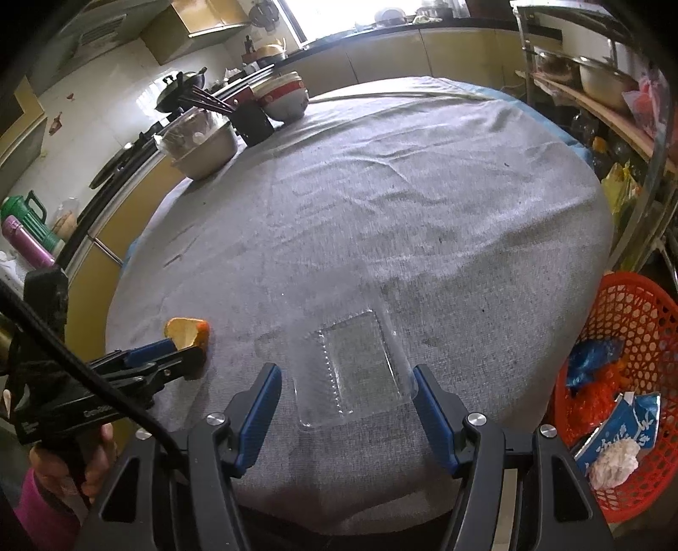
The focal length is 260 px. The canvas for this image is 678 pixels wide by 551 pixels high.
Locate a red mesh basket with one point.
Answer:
(627, 322)

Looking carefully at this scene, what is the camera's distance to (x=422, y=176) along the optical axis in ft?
0.75

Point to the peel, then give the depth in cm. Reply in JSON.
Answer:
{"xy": [186, 331], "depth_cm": 19.2}

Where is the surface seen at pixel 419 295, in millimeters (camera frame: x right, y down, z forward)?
(50, -2, 166)

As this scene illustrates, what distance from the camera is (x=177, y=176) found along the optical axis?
67.1 cm

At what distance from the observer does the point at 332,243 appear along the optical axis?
220mm

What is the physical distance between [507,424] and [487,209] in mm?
163

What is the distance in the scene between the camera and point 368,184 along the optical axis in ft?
0.82

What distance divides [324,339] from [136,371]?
13.3cm

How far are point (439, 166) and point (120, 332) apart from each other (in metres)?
0.50

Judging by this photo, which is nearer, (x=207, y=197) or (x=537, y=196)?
(x=537, y=196)

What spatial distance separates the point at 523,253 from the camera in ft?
0.49

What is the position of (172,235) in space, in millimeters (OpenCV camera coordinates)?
(-309, -114, 387)

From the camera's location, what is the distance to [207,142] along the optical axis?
42.7cm

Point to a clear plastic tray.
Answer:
[360,369]

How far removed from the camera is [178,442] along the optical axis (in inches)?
2.55

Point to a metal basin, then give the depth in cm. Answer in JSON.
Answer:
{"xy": [207, 157], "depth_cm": 45.6}

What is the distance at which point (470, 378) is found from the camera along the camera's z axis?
0.419 feet

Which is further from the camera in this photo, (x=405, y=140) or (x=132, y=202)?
(x=132, y=202)

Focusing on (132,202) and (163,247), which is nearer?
(163,247)

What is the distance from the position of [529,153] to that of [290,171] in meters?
0.31
